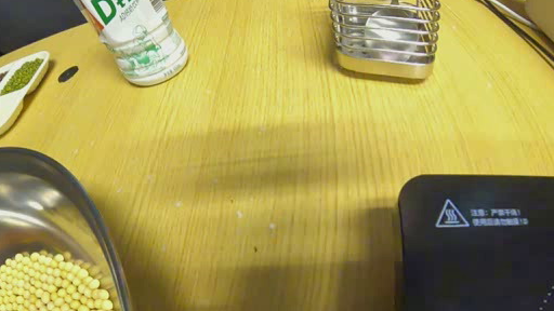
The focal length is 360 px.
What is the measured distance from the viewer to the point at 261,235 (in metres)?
0.187

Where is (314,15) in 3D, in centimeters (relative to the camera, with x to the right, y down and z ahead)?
(4.8, -17.0, 34.7)

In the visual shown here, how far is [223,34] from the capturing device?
1.133 ft

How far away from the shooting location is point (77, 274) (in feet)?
0.526

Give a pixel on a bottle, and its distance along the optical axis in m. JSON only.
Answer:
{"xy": [118, 1], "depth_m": 0.229}

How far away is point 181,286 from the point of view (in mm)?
171

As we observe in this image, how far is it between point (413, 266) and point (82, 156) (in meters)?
0.255

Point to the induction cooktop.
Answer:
[540,310]

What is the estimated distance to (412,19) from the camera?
214mm

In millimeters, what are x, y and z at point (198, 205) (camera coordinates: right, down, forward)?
(-47, 35, 206)

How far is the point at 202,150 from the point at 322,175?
0.278ft

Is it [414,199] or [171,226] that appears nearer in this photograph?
[414,199]

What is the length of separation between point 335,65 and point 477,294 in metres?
0.225

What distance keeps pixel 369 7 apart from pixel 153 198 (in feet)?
0.695

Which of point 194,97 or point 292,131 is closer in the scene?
point 292,131

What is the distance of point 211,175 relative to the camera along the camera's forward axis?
221 mm

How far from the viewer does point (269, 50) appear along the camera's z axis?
310 mm

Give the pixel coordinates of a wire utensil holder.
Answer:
[383,7]

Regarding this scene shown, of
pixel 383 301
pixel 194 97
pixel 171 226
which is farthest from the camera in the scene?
pixel 194 97

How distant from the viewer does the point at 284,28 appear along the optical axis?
1.100 ft
